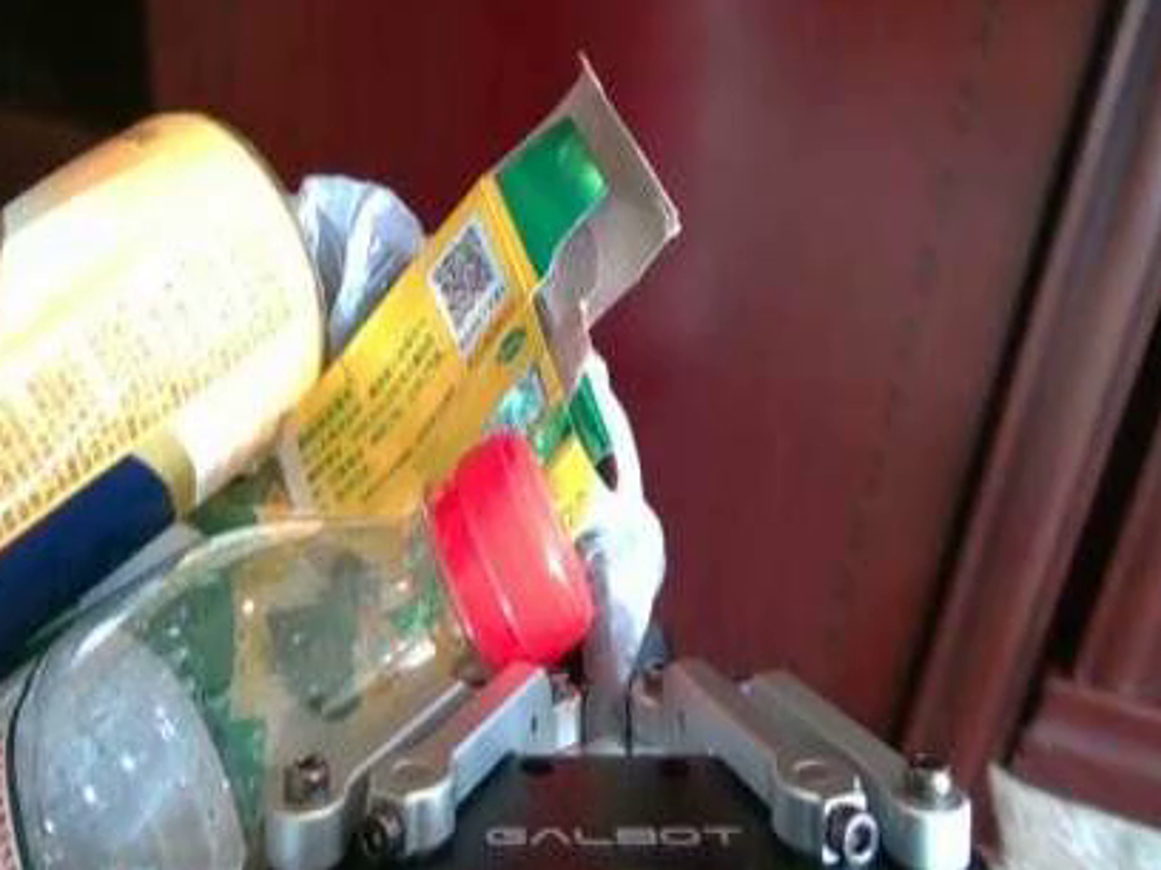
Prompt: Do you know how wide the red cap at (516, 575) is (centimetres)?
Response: 2.2cm

